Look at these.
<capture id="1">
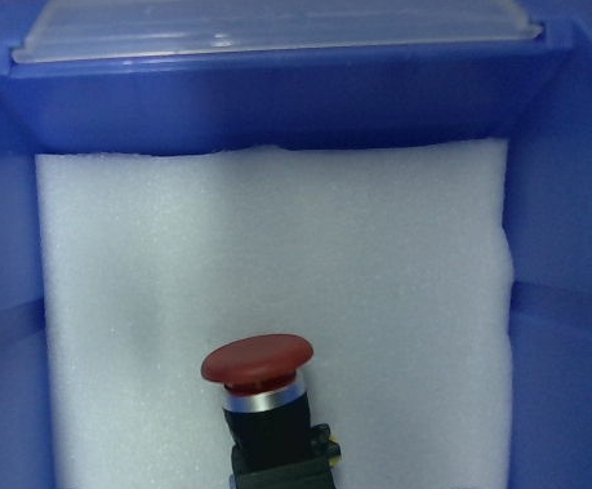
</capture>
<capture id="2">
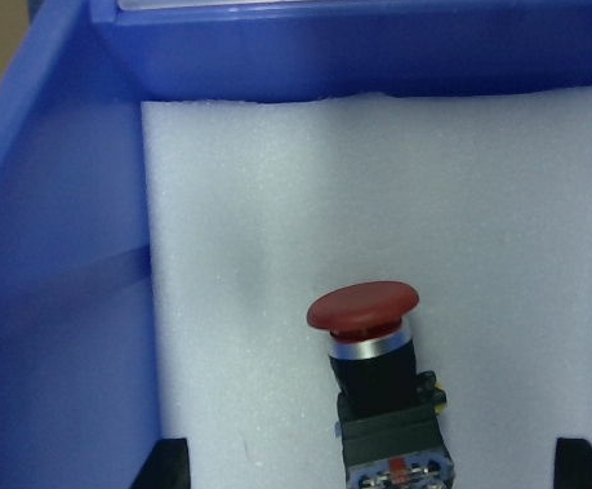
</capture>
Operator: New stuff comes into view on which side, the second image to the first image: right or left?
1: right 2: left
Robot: 1
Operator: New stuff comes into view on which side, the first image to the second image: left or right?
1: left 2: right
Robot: 1
